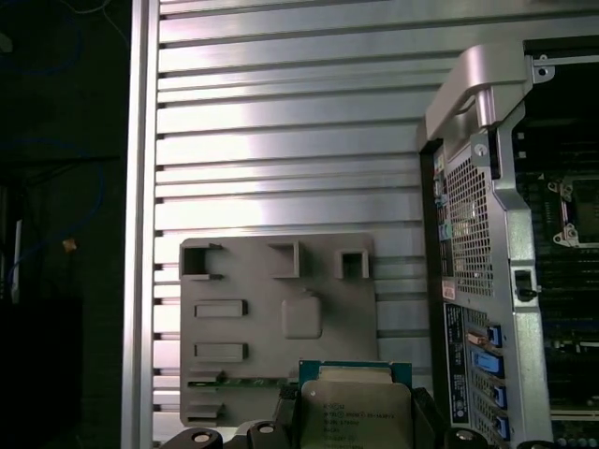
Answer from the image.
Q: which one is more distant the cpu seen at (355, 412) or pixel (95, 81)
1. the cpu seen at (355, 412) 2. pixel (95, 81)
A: 2. pixel (95, 81)
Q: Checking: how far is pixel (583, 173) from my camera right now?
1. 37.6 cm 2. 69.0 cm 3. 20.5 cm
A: 1. 37.6 cm
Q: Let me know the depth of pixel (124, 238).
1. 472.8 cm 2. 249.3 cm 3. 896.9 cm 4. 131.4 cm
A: 4. 131.4 cm
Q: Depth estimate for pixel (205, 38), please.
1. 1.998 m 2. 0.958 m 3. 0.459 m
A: 3. 0.459 m
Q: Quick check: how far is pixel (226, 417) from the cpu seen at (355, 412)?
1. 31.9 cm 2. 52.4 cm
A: 1. 31.9 cm
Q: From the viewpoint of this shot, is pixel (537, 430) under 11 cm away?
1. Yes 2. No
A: 2. No
